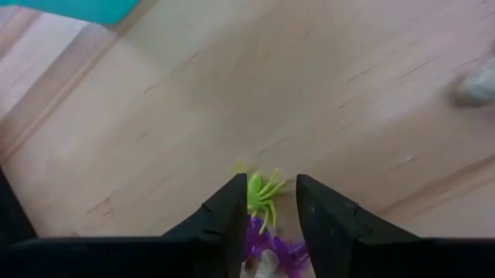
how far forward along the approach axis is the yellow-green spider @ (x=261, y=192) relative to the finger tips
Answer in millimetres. I'd say 7 mm.
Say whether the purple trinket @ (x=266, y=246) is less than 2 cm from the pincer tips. No.
